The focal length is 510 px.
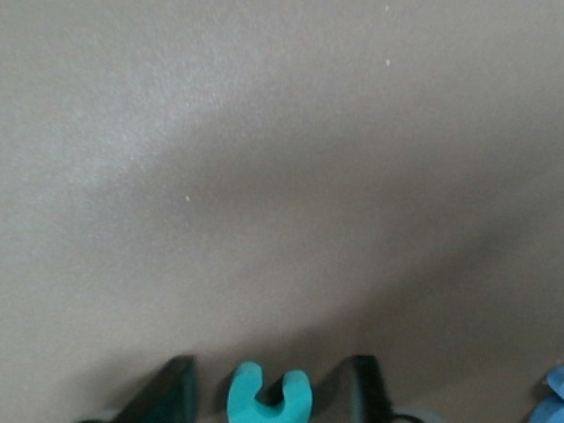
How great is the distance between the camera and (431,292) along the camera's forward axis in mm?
154

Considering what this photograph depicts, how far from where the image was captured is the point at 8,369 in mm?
155

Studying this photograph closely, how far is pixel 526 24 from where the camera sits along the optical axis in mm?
147

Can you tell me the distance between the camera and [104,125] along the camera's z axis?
5.84 inches

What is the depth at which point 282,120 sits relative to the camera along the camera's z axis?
149 millimetres

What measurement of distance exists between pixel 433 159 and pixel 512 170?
0.081 ft

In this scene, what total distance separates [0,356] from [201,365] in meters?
0.059

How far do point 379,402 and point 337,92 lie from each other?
0.281 ft

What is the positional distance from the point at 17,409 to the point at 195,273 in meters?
0.067

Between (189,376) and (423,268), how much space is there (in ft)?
0.254

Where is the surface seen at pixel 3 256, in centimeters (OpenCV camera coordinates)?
(-8.1, 1.3, 15.2)

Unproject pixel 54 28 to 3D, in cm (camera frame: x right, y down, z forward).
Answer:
(-6.5, -5.3, 14.5)

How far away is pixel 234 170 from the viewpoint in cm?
15.0

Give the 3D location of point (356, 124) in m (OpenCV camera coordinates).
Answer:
(0.022, -0.026, 0.149)

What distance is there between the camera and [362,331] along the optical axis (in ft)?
0.510

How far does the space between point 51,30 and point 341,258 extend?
0.107 metres

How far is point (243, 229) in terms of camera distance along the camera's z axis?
0.498 feet

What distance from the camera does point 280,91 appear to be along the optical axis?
0.148m
